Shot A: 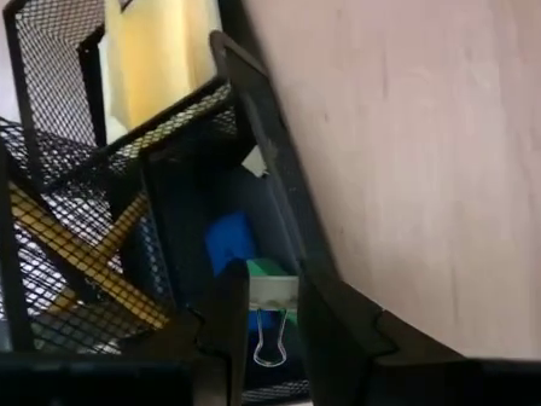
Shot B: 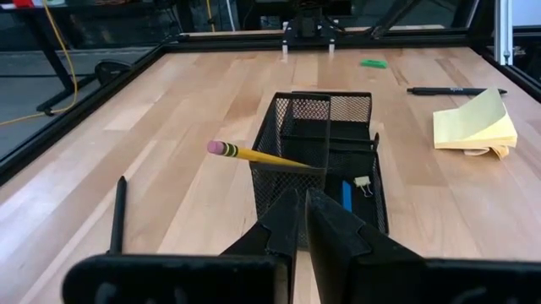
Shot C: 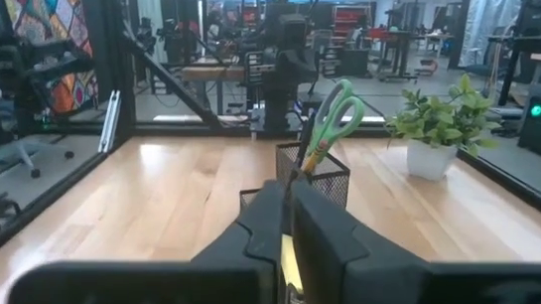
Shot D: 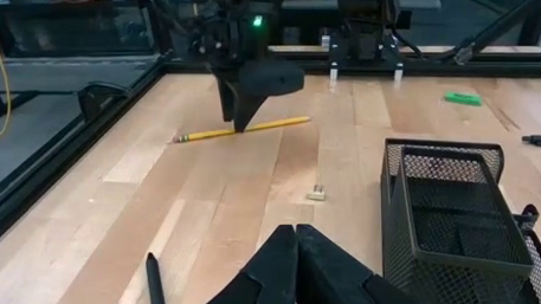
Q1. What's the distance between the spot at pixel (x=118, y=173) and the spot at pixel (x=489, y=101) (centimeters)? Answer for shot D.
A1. 53.4 centimetres

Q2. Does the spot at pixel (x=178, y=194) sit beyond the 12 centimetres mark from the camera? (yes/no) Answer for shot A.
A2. yes

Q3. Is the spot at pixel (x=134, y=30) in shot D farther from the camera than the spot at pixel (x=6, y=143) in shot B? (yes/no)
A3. yes

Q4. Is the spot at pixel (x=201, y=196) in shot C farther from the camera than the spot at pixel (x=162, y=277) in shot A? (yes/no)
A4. yes

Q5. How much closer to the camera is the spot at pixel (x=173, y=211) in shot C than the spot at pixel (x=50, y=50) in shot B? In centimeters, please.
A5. 206.7 centimetres

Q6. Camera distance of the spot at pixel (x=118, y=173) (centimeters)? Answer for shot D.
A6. 44.2 centimetres

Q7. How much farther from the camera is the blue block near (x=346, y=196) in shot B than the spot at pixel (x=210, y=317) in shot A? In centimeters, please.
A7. 19.8 centimetres

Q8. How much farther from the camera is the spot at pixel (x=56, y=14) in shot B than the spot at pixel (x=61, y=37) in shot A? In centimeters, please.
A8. 180.2 centimetres

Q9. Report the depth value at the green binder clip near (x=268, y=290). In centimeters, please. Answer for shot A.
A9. 10.5 centimetres

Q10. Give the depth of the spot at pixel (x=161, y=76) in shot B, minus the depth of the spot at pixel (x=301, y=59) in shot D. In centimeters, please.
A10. -13.1 centimetres

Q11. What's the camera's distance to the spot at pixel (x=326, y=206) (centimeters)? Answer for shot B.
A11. 8.6 centimetres

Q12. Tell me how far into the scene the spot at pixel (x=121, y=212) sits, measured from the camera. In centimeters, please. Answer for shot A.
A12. 15.7 centimetres

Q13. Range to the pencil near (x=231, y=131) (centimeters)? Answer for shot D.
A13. 51.6 centimetres

